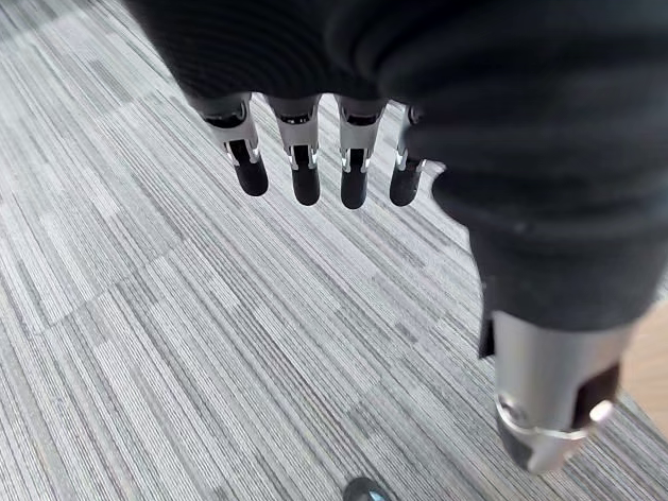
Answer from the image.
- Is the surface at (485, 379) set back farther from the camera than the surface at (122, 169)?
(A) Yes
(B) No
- B
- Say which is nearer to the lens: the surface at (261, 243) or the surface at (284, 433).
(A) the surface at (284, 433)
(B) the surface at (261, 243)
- A
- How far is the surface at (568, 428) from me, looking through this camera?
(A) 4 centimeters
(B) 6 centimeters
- B
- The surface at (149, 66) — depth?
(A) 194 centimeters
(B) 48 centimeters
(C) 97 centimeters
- C
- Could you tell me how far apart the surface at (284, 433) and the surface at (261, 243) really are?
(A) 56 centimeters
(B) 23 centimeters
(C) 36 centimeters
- C
